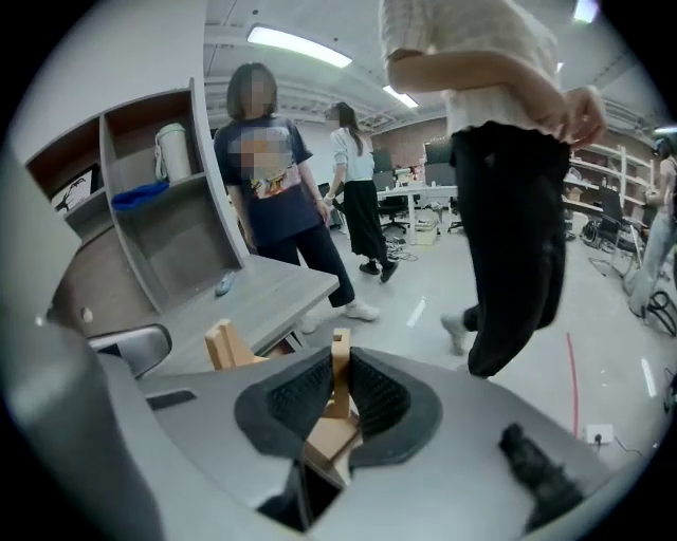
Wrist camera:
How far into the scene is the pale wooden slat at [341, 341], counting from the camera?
10.7 cm
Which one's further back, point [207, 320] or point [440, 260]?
point [440, 260]
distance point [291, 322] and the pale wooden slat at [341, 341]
10.3 cm
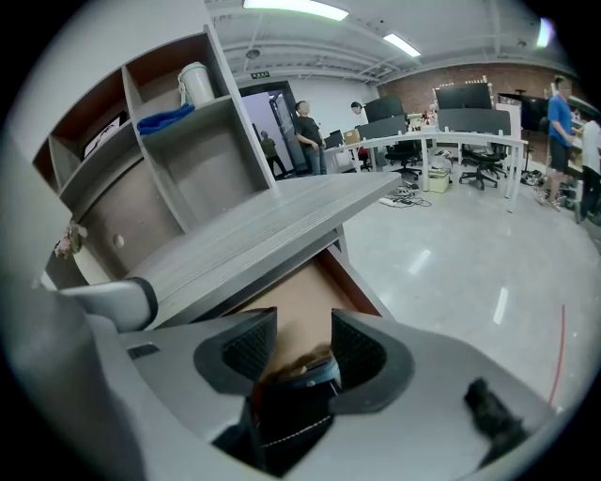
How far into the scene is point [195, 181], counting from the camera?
37.1 cm
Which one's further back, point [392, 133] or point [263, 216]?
point [392, 133]
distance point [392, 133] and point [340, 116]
228.2 cm
